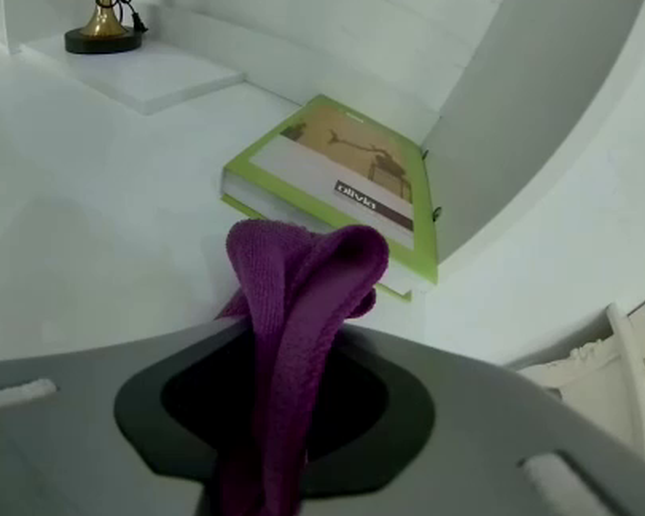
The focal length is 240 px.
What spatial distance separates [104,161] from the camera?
5.03 inches

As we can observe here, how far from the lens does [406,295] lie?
0.594 feet

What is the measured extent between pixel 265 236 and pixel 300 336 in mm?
43

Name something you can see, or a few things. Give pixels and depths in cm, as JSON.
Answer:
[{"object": "green book", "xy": [343, 183], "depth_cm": 17.8}, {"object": "cloth", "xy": [295, 325], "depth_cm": 9.1}]

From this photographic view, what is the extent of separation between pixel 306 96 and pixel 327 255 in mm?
300

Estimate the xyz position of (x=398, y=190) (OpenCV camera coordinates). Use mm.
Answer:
(69, -57, 206)

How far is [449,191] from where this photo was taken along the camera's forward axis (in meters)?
0.195

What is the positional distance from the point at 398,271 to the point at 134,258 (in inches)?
6.45

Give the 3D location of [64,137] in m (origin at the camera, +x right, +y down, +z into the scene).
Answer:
(-0.218, -0.089, 0.116)

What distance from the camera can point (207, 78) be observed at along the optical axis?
0.761 feet

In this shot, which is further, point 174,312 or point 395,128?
point 395,128

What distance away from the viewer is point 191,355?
0.229 feet

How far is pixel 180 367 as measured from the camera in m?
0.064

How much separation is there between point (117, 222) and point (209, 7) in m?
0.393

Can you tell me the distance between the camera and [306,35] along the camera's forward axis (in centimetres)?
24.7

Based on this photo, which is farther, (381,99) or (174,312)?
(381,99)

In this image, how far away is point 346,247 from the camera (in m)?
0.109

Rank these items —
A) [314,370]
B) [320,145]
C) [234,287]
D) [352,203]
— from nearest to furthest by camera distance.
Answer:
[314,370] → [234,287] → [352,203] → [320,145]
